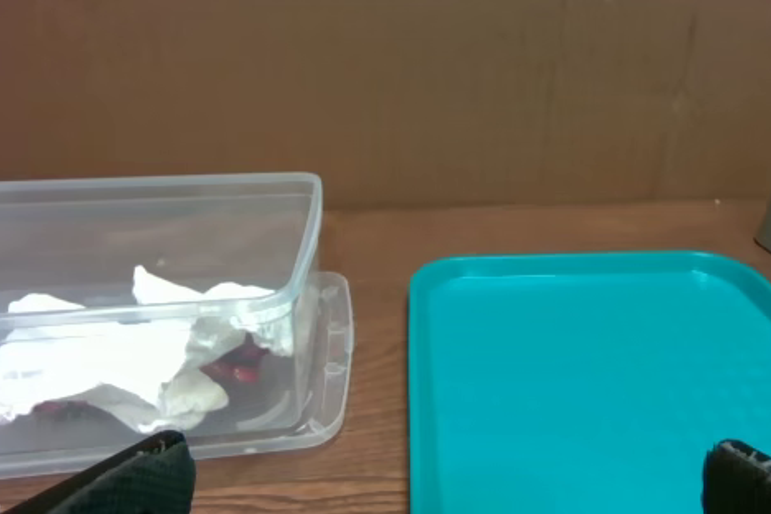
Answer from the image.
> Could you work out how far sideways the hand must move to line up with the red scrap at pixel x=239, y=364?
A) 4.5 in left
B) 4.5 in right
A
> what sideways move puts the gripper in line with the tub at pixel x=277, y=369?
A) 3.8 in left
B) 3.8 in right
A
> What advance is still needed to bring the fingertips level with the tub at pixel x=277, y=369?
A) 6.7 in
B) 2.2 in
C) 1.3 in
D) 3.9 in
A
> What is the depth gap between the gripper fingertips and the red scrap at pixel x=239, y=364, along the approach direction only?
A) 6.4 in
B) 12.0 in
A
